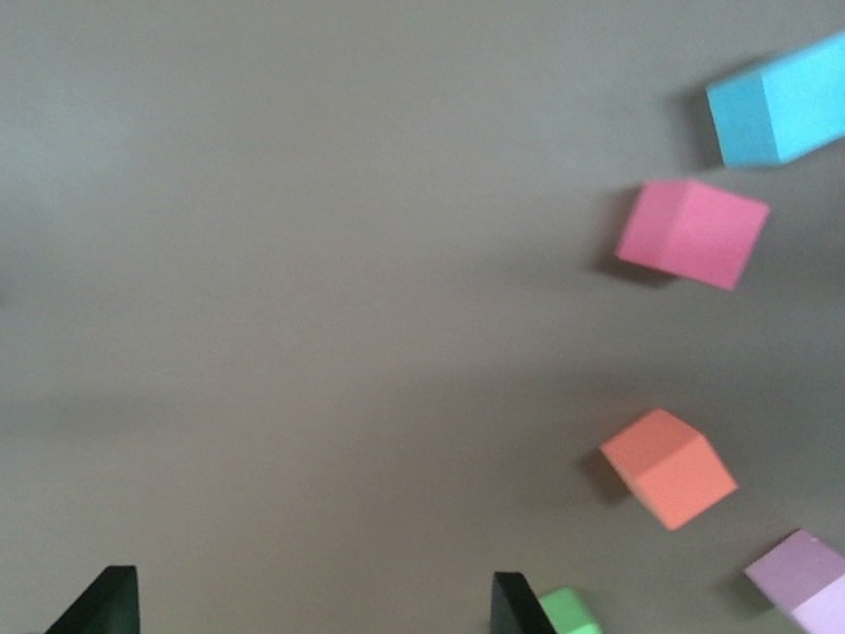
After a horizontal flip of the image, would the green block near (568, 611) sit on the right side of the light blue block near (777, 110)?
Yes.
Suppose the green block near (568, 611) is dragged straight away from the light blue block near (777, 110). Which way does it move in the camera's view, left or right?
Left.
If the image gets a direction arrow showing which way the orange block near (664, 459) must move to reach the gripper, does it point right or left?
Left.
